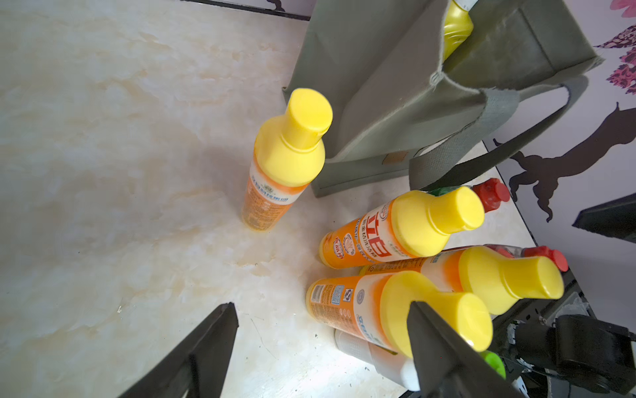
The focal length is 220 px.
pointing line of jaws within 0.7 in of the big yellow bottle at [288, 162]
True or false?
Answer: false
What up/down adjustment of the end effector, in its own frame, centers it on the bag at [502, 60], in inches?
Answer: 4.0 in up
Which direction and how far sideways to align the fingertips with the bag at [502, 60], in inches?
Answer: 9.6 in to the right
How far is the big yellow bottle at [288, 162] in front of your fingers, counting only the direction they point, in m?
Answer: 0.082 m
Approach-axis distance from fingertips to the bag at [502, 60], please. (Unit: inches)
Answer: 10.9 in
